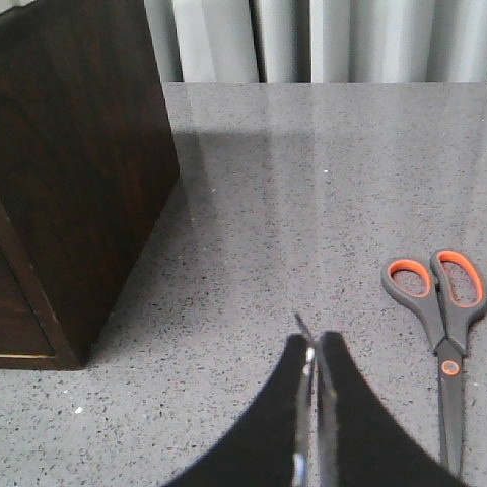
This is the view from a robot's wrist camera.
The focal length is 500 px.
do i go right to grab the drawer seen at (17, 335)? No
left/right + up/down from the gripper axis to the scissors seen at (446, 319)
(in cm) Right by 9.4 cm, down by 11.0 cm
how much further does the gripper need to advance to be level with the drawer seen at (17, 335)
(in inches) 6.8 in
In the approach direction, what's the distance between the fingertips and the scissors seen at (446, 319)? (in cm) 20.9 cm
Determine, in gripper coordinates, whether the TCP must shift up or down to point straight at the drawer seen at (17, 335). Down
